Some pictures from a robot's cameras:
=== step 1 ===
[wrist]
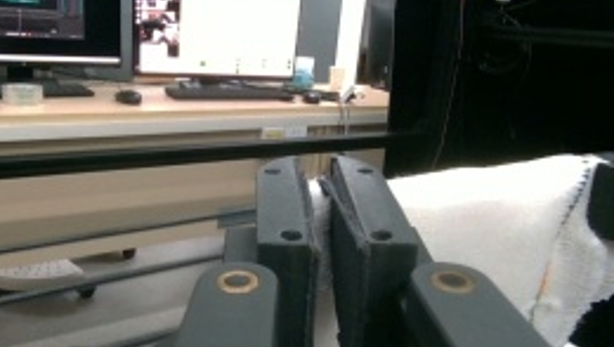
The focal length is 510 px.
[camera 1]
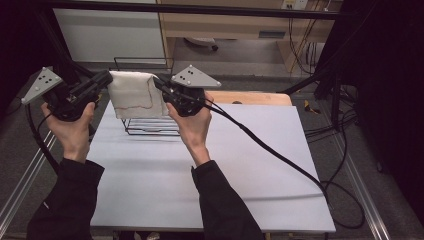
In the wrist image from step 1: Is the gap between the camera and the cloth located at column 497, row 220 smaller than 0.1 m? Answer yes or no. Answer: No
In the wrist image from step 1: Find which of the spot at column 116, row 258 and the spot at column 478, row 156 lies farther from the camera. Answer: The spot at column 116, row 258
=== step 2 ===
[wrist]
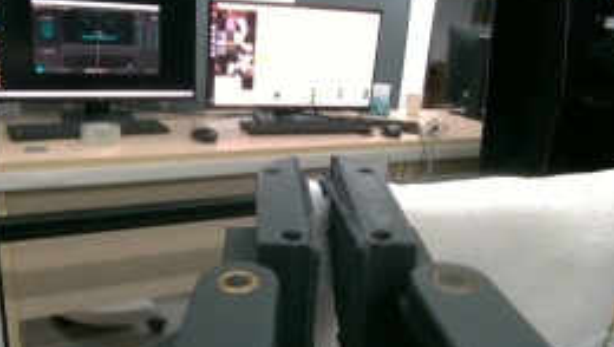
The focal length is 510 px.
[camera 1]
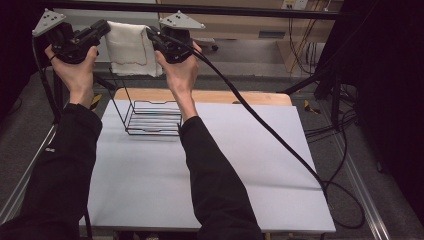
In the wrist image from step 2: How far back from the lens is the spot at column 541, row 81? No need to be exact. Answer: 1.4 m
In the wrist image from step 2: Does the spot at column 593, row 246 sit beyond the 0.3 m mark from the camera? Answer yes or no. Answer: No
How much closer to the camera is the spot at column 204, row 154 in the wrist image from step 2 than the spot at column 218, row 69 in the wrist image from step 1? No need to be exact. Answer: 0.5 m
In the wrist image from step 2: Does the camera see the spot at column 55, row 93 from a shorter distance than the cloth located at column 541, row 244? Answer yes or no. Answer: No
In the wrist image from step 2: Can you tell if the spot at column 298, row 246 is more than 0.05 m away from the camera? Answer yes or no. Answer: Yes
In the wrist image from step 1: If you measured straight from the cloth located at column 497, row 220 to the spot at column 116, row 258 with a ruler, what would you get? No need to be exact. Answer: 2.1 m
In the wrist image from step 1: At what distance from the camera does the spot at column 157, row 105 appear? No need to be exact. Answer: 1.5 m
